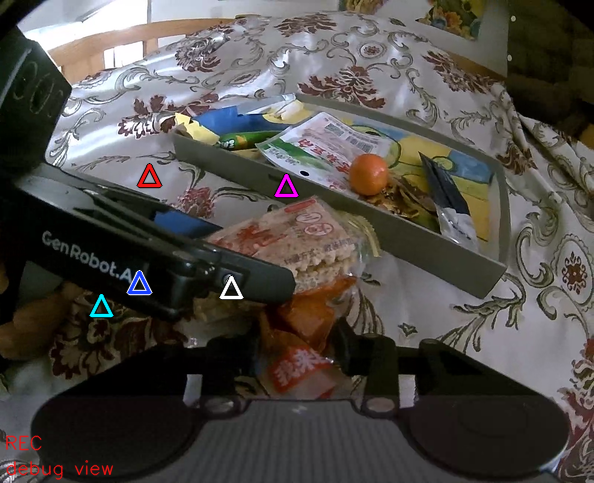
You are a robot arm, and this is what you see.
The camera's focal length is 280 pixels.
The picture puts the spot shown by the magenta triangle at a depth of 21.2 cm.
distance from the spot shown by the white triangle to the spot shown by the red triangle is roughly 20.2 cm
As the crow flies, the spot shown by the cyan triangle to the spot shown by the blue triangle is 12.7 cm.
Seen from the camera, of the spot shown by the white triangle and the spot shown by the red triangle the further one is the spot shown by the red triangle.
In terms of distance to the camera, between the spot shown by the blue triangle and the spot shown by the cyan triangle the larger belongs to the spot shown by the cyan triangle.
